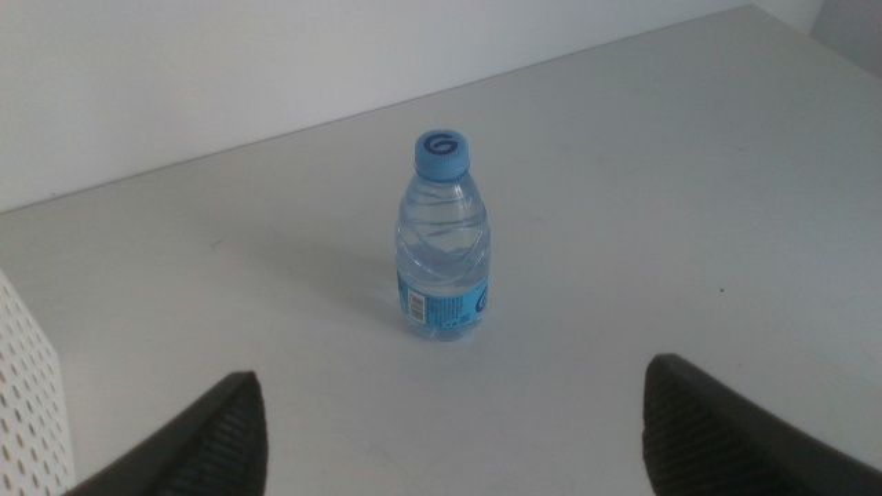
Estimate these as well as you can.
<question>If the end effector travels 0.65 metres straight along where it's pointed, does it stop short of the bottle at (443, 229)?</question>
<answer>no</answer>
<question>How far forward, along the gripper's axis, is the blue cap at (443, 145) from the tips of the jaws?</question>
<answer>25.5 centimetres</answer>
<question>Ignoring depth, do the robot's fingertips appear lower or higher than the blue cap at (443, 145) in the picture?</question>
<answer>lower</answer>
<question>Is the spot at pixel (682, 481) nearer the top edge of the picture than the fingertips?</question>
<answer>no</answer>
